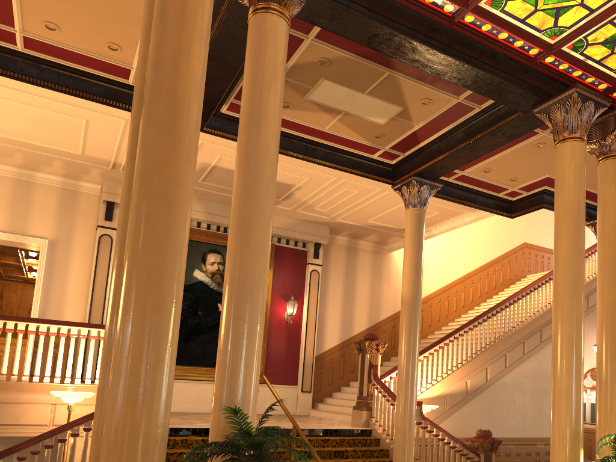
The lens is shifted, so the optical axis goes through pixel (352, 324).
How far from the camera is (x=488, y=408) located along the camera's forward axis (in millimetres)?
11374

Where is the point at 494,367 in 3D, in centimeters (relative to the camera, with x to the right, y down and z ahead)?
(322, 96, 1151)

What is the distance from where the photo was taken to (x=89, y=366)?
7592 mm

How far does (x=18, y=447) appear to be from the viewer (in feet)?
19.8

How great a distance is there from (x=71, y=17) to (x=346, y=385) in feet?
33.0

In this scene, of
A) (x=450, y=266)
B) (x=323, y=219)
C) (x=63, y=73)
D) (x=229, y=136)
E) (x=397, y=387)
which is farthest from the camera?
(x=450, y=266)

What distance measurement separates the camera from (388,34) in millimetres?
5431

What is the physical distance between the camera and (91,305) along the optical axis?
35.4ft

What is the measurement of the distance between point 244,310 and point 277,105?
175 centimetres

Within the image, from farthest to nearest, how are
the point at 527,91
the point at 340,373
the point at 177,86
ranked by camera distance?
the point at 340,373
the point at 527,91
the point at 177,86

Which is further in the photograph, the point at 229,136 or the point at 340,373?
the point at 340,373

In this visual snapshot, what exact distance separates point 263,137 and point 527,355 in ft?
31.0

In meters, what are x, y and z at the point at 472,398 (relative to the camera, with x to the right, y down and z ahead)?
(2.65, 1.58, 11.15)

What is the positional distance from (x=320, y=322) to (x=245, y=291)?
9636 mm

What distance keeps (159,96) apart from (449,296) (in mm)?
13532

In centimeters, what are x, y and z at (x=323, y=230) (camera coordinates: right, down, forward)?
(-69, -237, 1327)

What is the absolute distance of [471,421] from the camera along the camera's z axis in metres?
11.1

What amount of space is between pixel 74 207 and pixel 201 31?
9.27 m

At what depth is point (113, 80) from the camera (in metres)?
7.04

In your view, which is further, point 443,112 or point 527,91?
point 443,112

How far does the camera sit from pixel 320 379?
535 inches

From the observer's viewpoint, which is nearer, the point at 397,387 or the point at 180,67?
the point at 180,67

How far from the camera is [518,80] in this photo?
621 cm
